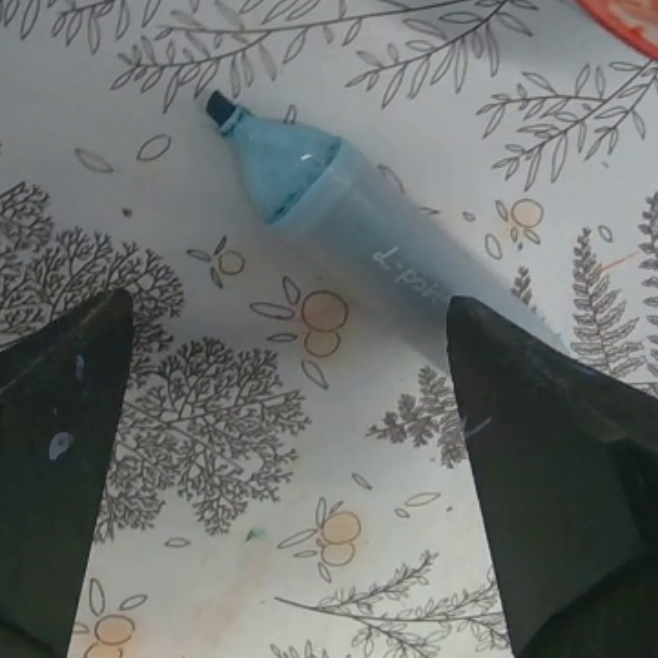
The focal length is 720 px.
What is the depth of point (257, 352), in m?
0.161
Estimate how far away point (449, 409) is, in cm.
17.6
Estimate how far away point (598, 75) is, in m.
0.159
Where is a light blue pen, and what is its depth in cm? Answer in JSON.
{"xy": [310, 183], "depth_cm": 13.9}
